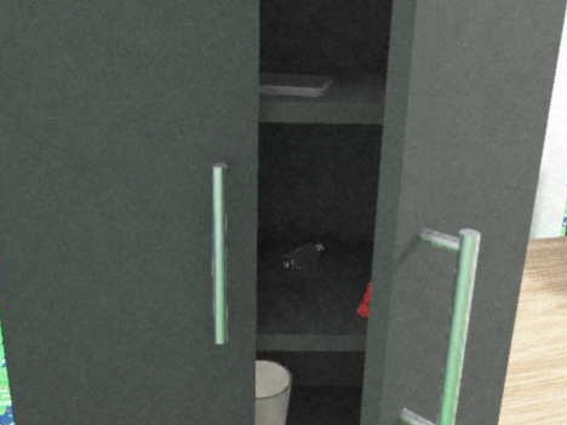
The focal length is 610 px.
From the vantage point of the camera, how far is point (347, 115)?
0.489m

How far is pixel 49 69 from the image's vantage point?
454 mm

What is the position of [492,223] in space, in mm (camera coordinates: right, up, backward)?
(153, -8, -449)

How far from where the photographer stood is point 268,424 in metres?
0.669

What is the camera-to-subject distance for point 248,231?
19.95 inches

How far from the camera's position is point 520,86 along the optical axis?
0.423 m

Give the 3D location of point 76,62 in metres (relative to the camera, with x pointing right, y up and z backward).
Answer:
(-0.155, 0.113, -0.452)

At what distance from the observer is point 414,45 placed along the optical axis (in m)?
0.307

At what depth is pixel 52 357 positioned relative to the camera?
0.544 meters

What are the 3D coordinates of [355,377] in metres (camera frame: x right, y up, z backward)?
(0.097, -0.221, -0.835)

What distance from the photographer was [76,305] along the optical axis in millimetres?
526

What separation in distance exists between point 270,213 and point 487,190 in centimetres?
35.6

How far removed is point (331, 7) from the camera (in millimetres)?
659
